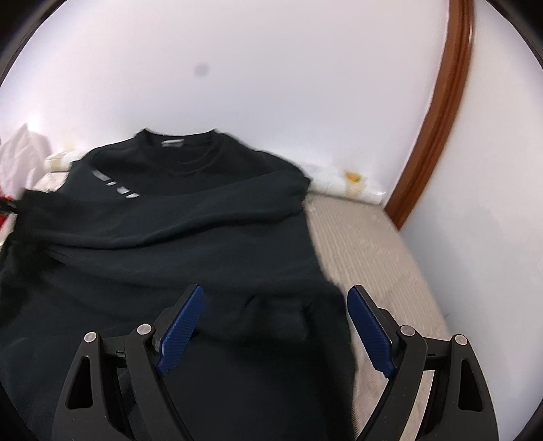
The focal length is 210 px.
Query: how far away is the small grey tag @ 172,142 from the camera in this shot
Measure in mm.
Result: 350 millimetres.
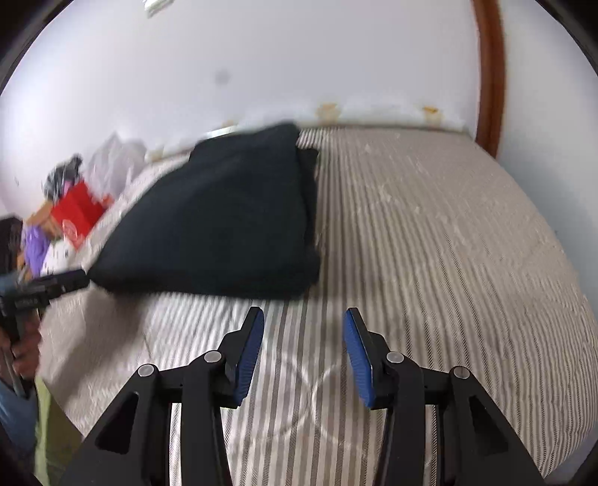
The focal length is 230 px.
Query: how far away is the bedspread @ 449,242 from the camera in this shot
Measure in mm.
Result: 216 millimetres.
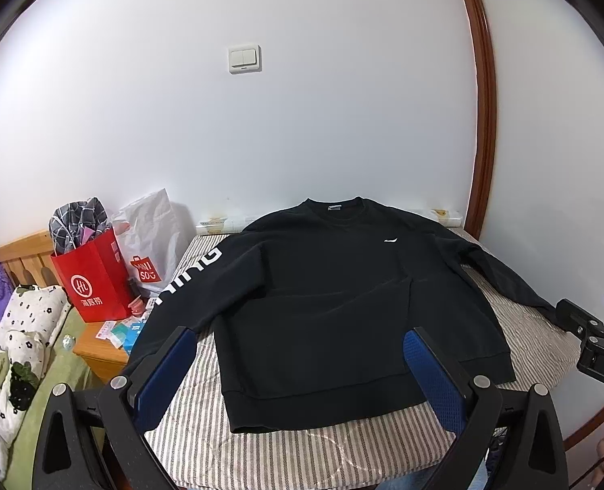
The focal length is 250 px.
Query: how far away is the striped cover @ 288,453 from the camera in this shot
Measure in mm.
Result: 212 millimetres.
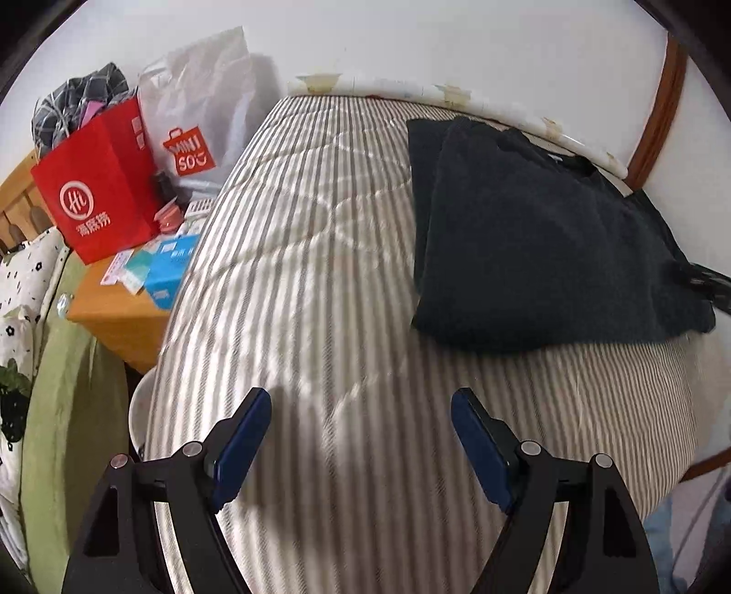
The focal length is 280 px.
Query: how far away is the black shirt @ 539,247 from the camera in this shot
Measure in mm.
Result: 161 millimetres.
